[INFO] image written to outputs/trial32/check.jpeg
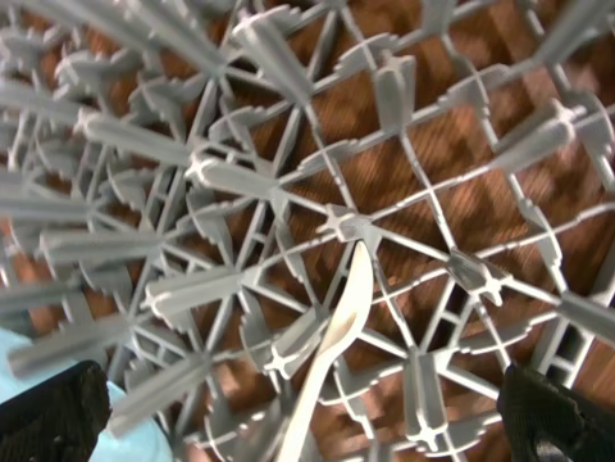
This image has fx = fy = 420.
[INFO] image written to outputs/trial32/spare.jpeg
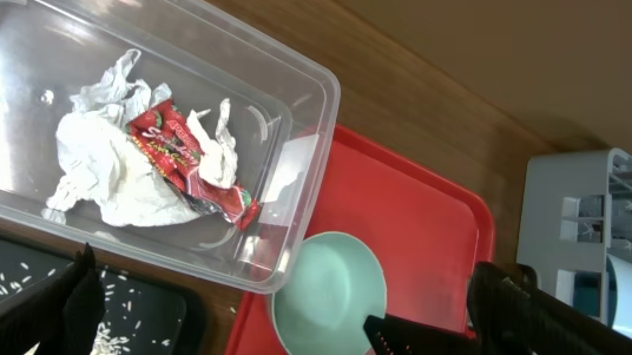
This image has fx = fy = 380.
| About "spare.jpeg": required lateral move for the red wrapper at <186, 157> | left |
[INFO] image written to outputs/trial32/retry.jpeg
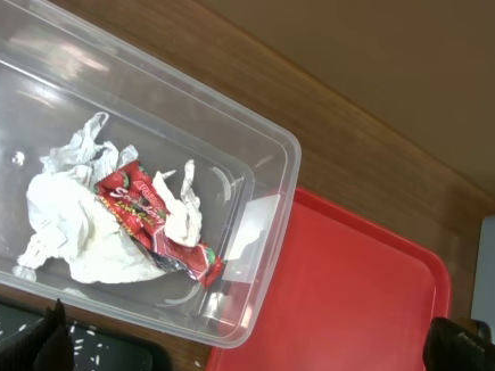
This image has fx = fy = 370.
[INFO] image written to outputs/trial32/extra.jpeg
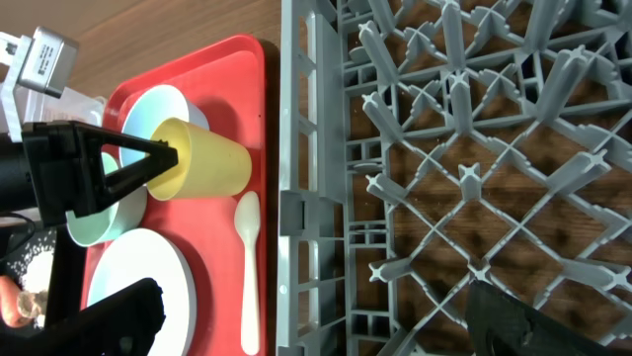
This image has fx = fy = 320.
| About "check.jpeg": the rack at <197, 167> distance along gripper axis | 0.07 m |
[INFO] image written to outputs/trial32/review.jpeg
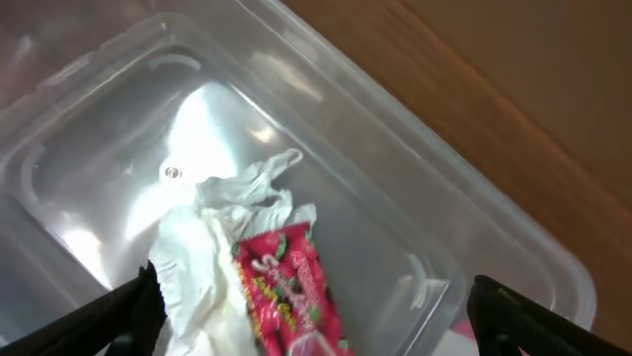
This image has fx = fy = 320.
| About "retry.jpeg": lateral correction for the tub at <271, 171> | right |
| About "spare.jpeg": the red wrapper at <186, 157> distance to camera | 0.33 m |
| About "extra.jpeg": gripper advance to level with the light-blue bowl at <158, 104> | 0.33 m |
